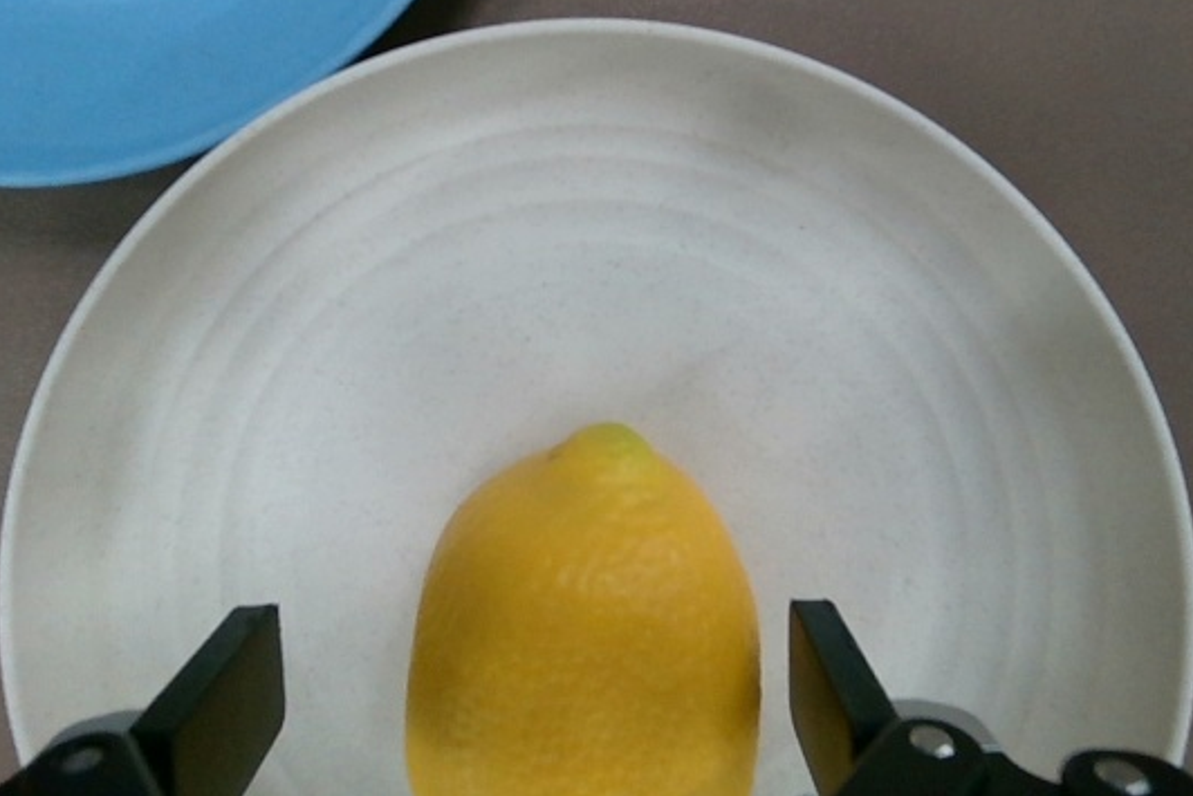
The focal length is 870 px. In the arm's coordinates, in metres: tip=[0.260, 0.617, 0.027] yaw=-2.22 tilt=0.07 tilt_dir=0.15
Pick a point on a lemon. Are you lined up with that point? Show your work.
Lemon: pixel (584, 685)
Where the gripper would land: (536, 617)
Error right in the image: about 0.010 m
Error up in the image: about 0.000 m
Image right, in the arm's axes = (cos(yaw), sin(yaw)) = (cos(-2.22), sin(-2.22)) = (-0.605, -0.797)
Image up, in the arm's axes = (-sin(yaw), cos(yaw)) = (0.797, -0.605)
Move = error right * image right + error up * image up = 0.010 * (-0.605, -0.797) + 0.000 * (0.797, -0.605) = (-0.006, -0.008) m
New position = tip + move = (0.260, 0.617) + (-0.006, -0.008) = (0.254, 0.609) m
Length of the move = sqrt((-0.006)^2 + (-0.008)^2) = 0.010 m
Lined up (within 0.02 m)? 0.010 < 0.02, so yes
